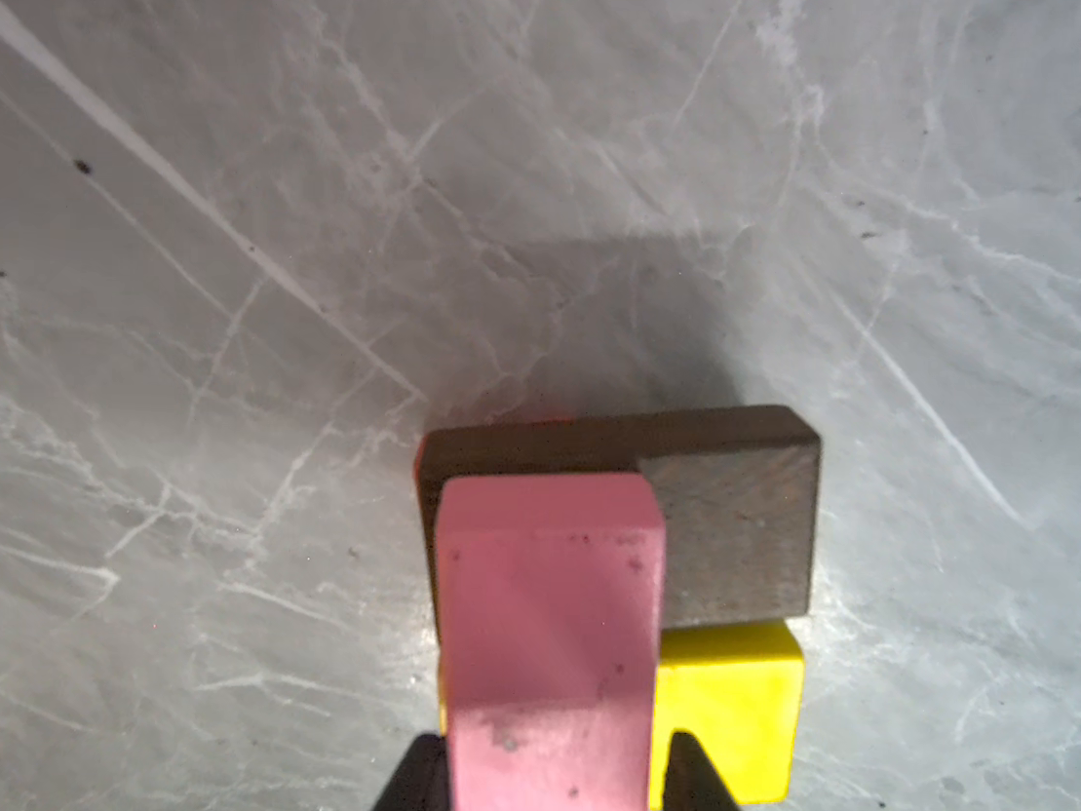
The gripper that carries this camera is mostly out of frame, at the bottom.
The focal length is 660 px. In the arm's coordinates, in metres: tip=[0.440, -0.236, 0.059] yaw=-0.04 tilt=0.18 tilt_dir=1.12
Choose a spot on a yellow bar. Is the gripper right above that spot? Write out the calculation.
Yellow bar: at (732, 704)
Spot straight below the gripper: (550, 777)
Offset right in the image: about 0.031 m
Offset up in the image: about -0.002 m
Image right, in the arm's axes = (cos(yaw), sin(yaw)) = (cos(-0.04), sin(-0.04)) = (0.999, -0.040)
Image up, in the arm's axes = (-sin(yaw), cos(yaw)) = (0.040, 0.999)
Move = offset right * image right + offset up * image up = 0.031 * (0.999, -0.040) + (-0.002) * (0.040, 0.999) = (0.031, -0.003) m
Goal = tip + move = (0.440, -0.236) + (0.031, -0.003) = (0.471, -0.239) m
Distance to move = sqrt(0.031^2 + (-0.003)^2) = 0.031 m
Lined up (within 0.02 m)? 0.031 >= 0.02, so no
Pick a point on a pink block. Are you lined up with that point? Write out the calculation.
Pink block: at (552, 684)
Spot straight below the gripper: (550, 777)
Offset right in the image: about 0.000 m
Offset up in the image: about 0.017 m
Image right, in the arm's axes = (cos(yaw), sin(yaw)) = (cos(-0.04), sin(-0.04)) = (0.999, -0.040)
Image up, in the arm's axes = (-sin(yaw), cos(yaw)) = (0.040, 0.999)
Move = offset right * image right + offset up * image up = 0.000 * (0.999, -0.040) + 0.017 * (0.040, 0.999) = (0.001, 0.017) m
Goal = tip + move = (0.440, -0.236) + (0.001, 0.017) = (0.441, -0.219) m
Distance to move = sqrt(0.001^2 + 0.017^2) = 0.017 m
Lined up (within 0.02 m)? 0.017 < 0.02, so yes
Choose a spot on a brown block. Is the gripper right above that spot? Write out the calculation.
Brown block: at (739, 533)
Spot straight below the gripper: (550, 777)
Offset right in the image: about 0.030 m
Offset up in the image: about 0.028 m
Image right, in the arm's axes = (cos(yaw), sin(yaw)) = (cos(-0.04), sin(-0.04)) = (0.999, -0.040)
Image up, in the arm's axes = (-sin(yaw), cos(yaw)) = (0.040, 0.999)
Move = offset right * image right + offset up * image up = 0.030 * (0.999, -0.040) + 0.028 * (0.040, 0.999) = (0.031, 0.027) m
Goal = tip + move = (0.440, -0.236) + (0.031, 0.027) = (0.471, -0.209) m
Distance to move = sqrt(0.031^2 + 0.027^2) = 0.041 m
Lined up (within 0.02 m)? 0.041 >= 0.02, so no
